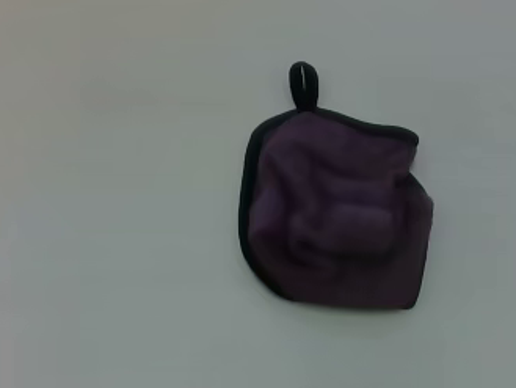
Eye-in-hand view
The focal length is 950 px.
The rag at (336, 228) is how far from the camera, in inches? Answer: ~21.8 inches
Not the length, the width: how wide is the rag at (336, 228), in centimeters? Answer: ~11.7 centimeters
